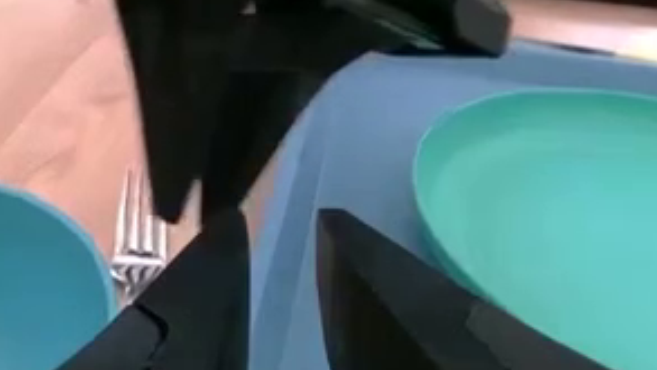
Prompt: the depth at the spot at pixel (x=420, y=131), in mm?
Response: 477 millimetres.

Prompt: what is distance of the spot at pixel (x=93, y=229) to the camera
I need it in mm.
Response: 355 millimetres.

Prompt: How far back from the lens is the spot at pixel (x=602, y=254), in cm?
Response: 39.0 centimetres.

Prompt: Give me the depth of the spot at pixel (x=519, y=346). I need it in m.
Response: 0.070 metres.

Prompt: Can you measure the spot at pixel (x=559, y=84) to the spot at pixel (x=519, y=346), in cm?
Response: 51.1 centimetres.

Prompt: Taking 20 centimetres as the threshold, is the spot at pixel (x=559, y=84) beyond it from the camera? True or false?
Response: True.

